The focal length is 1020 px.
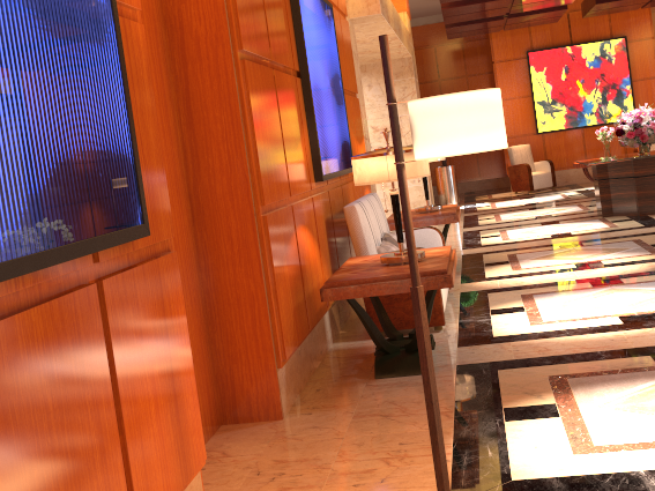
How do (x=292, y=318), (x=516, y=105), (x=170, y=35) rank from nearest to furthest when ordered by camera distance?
(x=170, y=35) < (x=292, y=318) < (x=516, y=105)

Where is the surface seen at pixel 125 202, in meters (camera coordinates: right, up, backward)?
(-0.59, 0.12, -2.96)

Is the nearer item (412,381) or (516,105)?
(412,381)

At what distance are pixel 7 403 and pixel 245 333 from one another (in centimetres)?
302

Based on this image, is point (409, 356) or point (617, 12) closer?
point (409, 356)

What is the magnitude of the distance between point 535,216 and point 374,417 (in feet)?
34.5

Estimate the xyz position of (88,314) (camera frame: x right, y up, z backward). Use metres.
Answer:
(-0.64, -0.19, -2.72)

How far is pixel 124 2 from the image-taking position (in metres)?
3.33

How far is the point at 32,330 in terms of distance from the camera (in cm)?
237

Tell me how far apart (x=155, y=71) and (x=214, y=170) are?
0.60 m

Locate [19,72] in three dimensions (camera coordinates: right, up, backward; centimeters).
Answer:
(-72, 40, -234)

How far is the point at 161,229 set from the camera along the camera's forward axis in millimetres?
3438

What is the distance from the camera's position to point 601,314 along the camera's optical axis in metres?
6.92

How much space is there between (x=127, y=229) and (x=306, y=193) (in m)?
3.79

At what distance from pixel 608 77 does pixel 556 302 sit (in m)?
14.7

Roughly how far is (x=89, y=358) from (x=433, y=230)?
243 inches

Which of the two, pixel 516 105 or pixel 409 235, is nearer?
pixel 409 235

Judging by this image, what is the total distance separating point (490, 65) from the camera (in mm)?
23678

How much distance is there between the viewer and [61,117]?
256cm

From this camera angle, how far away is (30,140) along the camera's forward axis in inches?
92.8

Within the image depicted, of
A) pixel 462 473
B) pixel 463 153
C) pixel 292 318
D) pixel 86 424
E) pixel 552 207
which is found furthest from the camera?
pixel 552 207

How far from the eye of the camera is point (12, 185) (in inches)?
87.9

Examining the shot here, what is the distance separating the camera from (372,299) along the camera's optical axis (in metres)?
6.59
